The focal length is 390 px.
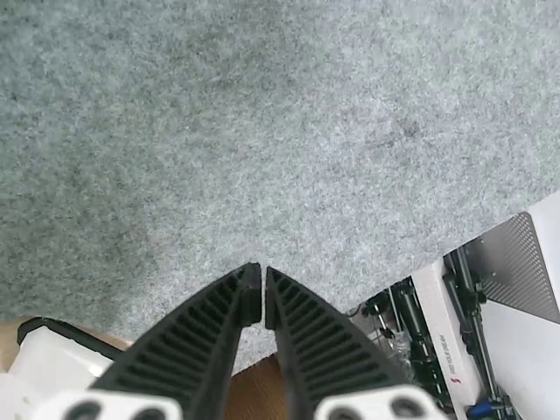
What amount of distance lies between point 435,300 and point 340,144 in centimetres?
95.2

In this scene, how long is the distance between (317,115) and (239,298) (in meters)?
0.168

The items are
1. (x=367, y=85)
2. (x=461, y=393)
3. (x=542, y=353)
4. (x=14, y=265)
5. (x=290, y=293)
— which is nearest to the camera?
(x=290, y=293)

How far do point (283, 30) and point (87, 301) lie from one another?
0.639 feet

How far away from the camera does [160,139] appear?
0.224 meters

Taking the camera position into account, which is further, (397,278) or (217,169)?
(397,278)

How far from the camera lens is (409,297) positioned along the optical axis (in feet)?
3.753

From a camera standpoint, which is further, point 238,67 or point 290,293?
point 238,67

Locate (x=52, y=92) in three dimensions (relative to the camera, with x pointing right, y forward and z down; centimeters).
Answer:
(-12.1, 20.3, -6.1)

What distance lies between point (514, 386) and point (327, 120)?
3.877 feet

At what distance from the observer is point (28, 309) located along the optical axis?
211mm

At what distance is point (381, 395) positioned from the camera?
0.075m

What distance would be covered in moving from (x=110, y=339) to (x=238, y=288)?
0.492 ft

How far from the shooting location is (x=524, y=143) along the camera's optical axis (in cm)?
32.2

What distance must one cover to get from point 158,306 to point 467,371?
1134 millimetres

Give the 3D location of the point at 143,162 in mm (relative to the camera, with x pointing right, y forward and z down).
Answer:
(-82, 223, -27)

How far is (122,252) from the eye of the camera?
0.738 feet

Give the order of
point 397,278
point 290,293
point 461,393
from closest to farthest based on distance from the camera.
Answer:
point 290,293, point 397,278, point 461,393

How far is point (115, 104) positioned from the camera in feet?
0.701

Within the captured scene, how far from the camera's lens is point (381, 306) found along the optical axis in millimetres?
1171

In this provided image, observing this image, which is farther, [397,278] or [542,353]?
[542,353]

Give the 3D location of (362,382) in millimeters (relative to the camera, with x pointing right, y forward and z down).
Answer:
(16, 83, 36)

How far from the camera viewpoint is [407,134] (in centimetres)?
28.2
